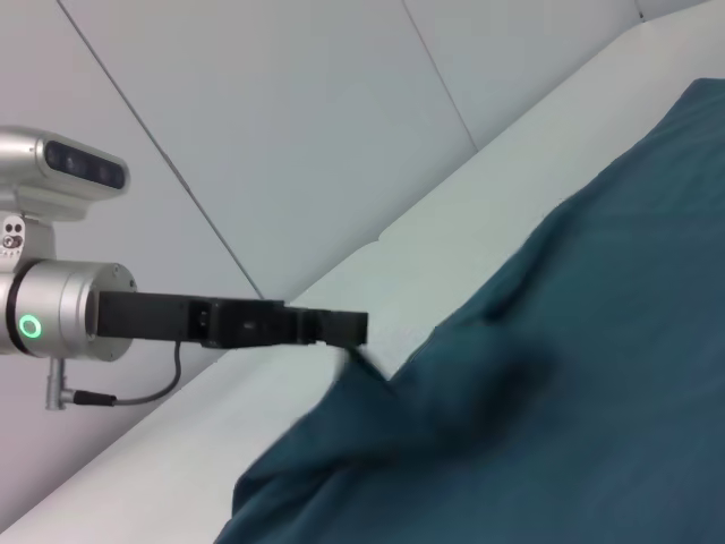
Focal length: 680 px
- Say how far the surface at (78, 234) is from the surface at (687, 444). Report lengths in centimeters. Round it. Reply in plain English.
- In the real scene, the surface at (78, 234) and the surface at (687, 444) are separated by 64 cm, point to point.
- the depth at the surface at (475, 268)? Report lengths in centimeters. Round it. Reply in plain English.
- From where the picture was taken, the surface at (475, 268) is about 63 cm away.
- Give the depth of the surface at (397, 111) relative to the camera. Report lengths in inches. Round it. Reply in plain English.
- Seen from the camera, the surface at (397, 111) lies at a depth of 36 in.
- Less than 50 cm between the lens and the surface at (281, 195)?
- nope
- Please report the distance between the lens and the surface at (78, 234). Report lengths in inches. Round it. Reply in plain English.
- The surface at (78, 234) sits 29 in from the camera.
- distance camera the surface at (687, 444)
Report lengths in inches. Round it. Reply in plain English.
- The camera sees the surface at (687, 444) at a depth of 12 in.
